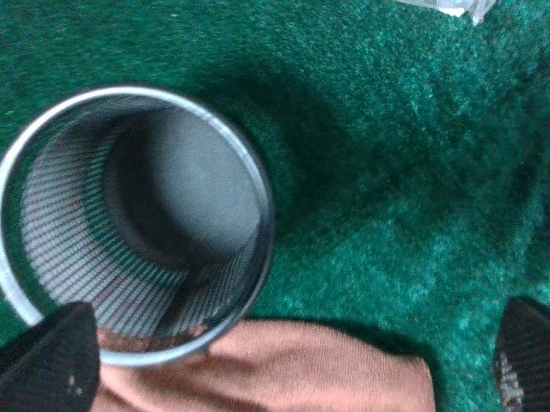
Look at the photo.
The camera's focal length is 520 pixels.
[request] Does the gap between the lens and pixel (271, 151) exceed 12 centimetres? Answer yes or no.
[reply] yes
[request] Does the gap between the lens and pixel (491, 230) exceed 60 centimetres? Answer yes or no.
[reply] no
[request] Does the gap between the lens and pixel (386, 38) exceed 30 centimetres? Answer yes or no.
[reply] no
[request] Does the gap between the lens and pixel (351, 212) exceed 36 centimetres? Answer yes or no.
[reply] no
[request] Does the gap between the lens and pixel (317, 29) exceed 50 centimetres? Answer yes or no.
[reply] no
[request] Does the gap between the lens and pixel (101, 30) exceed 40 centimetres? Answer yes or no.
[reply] no
